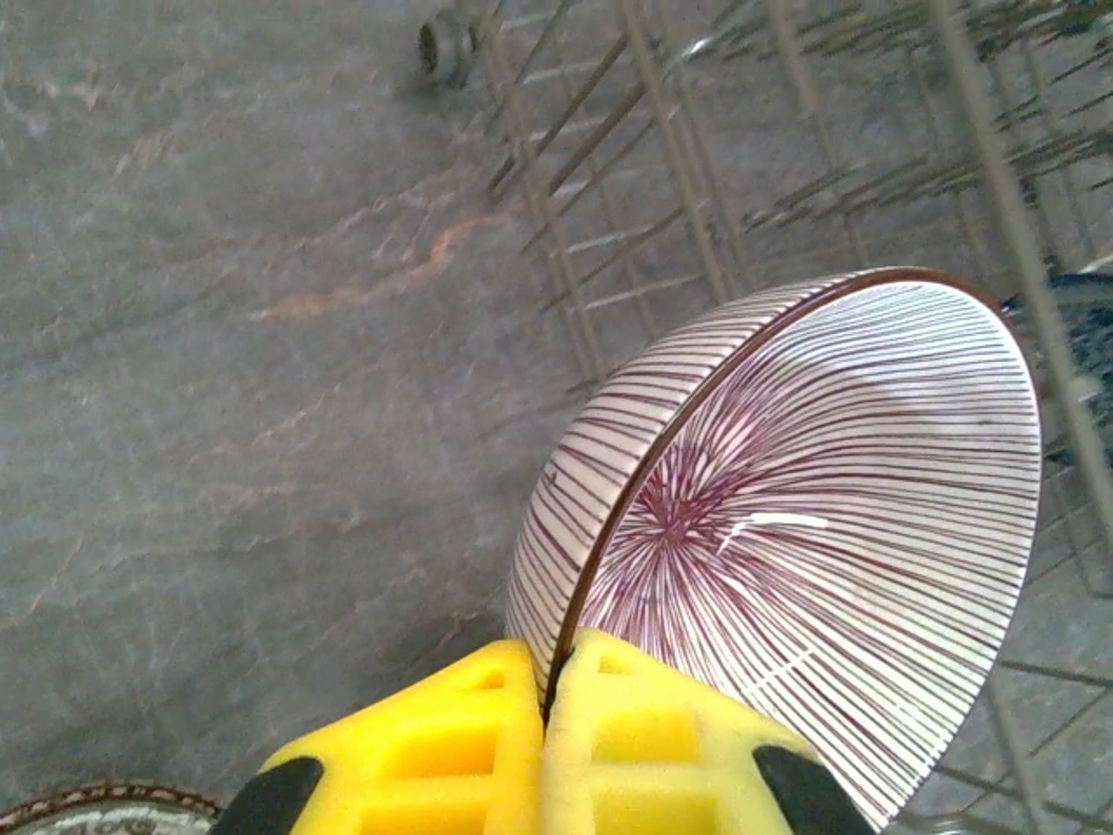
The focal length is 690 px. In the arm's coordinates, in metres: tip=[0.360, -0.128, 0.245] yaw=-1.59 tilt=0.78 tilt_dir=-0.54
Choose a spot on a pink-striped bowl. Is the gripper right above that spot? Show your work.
Pink-striped bowl: pixel (790, 500)
Spot straight below the gripper: (329, 598)
Offset right in the picture ≈ 0.071 m
Offset up in the picture ≈ 0.027 m
Picture right, in the arm's axes = (cos(yaw), sin(yaw)) = (cos(-1.59), sin(-1.59)) = (-0.019, -1.000)
Picture up, in the arm's axes = (-sin(yaw), cos(yaw)) = (1.000, -0.019)
Move = offset right × picture right + offset up × picture up = 0.071 × (-0.019, -1.000) + 0.027 × (1.000, -0.019) = (0.026, -0.072) m
Goal = tip + move = (0.360, -0.128) + (0.026, -0.072) = (0.386, -0.200) m
Length of the move = √(0.026² + (-0.072)²) = 0.077 m
Lined up (within 0.02 m)? 0.077 ≥ 0.02, so no
